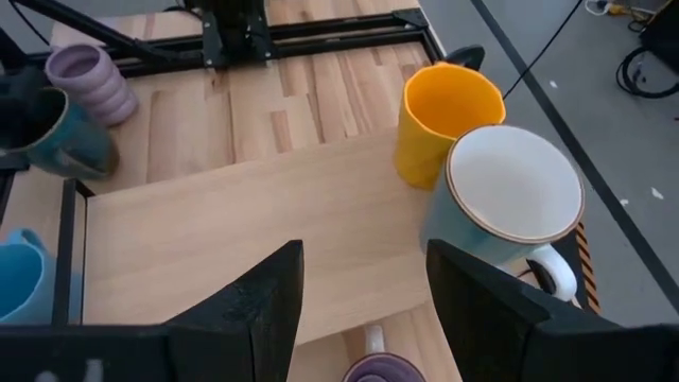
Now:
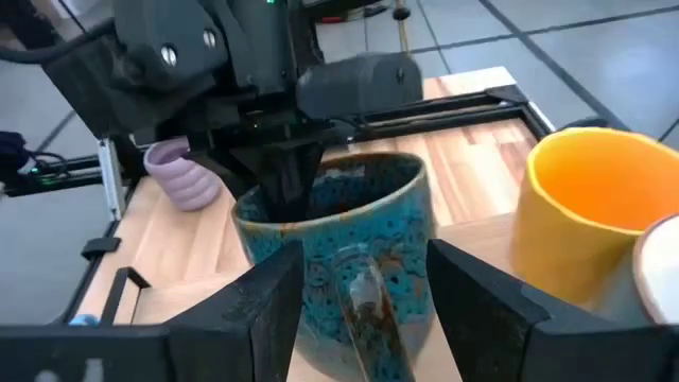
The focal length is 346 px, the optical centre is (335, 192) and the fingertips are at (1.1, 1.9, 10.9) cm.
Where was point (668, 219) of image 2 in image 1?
[473, 133]
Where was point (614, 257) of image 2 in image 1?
[442, 157]
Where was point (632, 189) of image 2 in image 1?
[472, 112]
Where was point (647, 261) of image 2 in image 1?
[453, 159]
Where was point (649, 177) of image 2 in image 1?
[482, 105]
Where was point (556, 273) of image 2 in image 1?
[418, 169]
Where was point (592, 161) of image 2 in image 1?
[449, 91]
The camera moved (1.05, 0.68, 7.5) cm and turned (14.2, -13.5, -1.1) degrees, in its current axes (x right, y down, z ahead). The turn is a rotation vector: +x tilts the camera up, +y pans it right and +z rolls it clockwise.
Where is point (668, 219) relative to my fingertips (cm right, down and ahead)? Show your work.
In image 1: (473, 133)
Lens distortion: small
Without the rotation = (473, 133) rotated by (-14.2, 13.5, 1.1) degrees = (578, 222)
Parallax in x = 578 − 668 = -90 px
Pixels from centre = 578 − 335 = 243 px
Depth = (focal length × move right − pixels from centre × move ahead) / parallax = (346 × 1.05 − 243 × 7.5) / (-90) = (363.3 − 1822.5) / (-90) = -1459.2 / (-90) = 16.2 cm
Right of the camera ≈ 15.8 cm
Down from the camera ≈ 1.2 cm
Offset = (right, down, depth) − fingertips = (15.8, 1.2, 16.2) − (1.1, 1.9, 10.9) = (14.7, -0.7, 5.3) cm
Would closing now pinch that exact spot? no
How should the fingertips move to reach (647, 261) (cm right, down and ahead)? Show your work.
In image 1: (453, 159)
Lens distortion: small
Without the rotation = (453, 159) rotated by (-14.2, 13.5, 1.1) degrees = (556, 250)
Parallax in x = 556 − 647 = -91 px
Pixels from centre = 556 − 335 = 221 px
Depth = (focal length × move right − pixels from centre × move ahead) / parallax = (346 × 1.05 − 221 × 7.5) / (-91) = (363.3 − 1657.5) / (-91) = -1294.2 / (-91) = 14.2 cm
Right of the camera ≈ 13.0 cm
Down from the camera ≈ 2.9 cm
Offset = (right, down, depth) − fingertips = (13.0, 2.9, 14.2) − (1.1, 1.9, 10.9) = (11.9, 1.0, 3.3) cm
Would closing now pinch that exact spot? no
